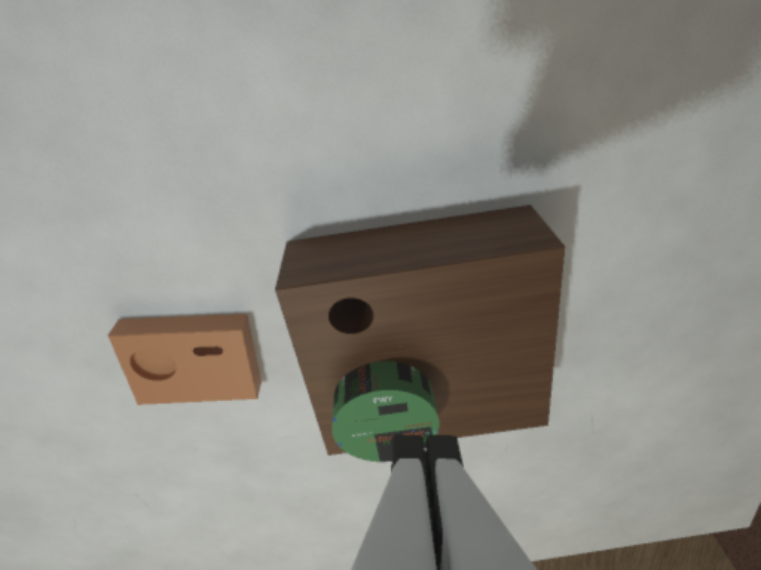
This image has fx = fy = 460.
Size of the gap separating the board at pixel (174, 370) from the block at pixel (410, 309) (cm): 3.0
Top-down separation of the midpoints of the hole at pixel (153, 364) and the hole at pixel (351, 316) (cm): 11.4
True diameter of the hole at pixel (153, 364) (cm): 2.3
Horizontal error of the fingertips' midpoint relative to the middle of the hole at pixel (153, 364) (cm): 14.0
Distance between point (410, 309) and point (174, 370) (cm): 13.8
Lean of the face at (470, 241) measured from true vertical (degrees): 0
